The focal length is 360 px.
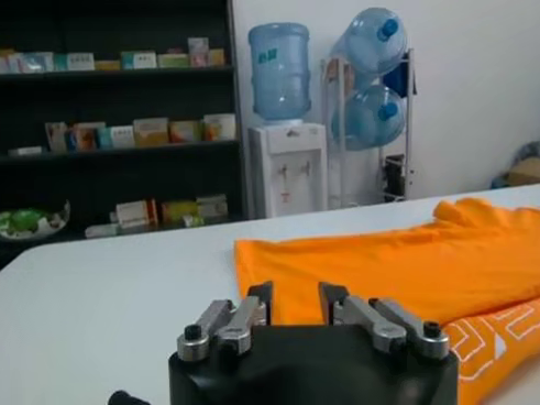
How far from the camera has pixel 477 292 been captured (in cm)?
36.2

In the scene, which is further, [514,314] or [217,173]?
[217,173]

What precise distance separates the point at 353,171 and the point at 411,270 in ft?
5.510

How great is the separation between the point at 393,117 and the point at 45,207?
1.663 meters

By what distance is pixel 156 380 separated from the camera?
28.2cm

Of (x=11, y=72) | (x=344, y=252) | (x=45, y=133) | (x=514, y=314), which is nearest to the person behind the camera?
(x=514, y=314)

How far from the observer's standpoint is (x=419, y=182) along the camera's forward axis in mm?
2161

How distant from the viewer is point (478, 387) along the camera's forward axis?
0.232 metres

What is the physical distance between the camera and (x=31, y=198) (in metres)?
1.735

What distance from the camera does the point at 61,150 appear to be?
5.514 ft

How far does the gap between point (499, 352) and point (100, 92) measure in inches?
72.27

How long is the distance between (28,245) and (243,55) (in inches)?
50.39

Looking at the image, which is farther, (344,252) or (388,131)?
(388,131)

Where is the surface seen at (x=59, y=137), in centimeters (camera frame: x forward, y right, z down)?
(166.6, -95.1, -29.6)

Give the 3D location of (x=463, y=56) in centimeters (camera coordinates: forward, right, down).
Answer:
(201.0, 110.5, -83.0)

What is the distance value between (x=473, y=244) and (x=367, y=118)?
120.3 cm

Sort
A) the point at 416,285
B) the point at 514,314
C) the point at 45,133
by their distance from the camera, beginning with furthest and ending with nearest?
the point at 45,133 > the point at 416,285 > the point at 514,314

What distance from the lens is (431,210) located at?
2.037 feet

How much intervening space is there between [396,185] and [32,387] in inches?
73.78

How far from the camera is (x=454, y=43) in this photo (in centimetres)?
198.1

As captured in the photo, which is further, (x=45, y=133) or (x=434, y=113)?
(x=434, y=113)

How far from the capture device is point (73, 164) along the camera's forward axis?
1.730m

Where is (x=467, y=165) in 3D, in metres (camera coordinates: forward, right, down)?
(2.196, 1.235, -0.229)
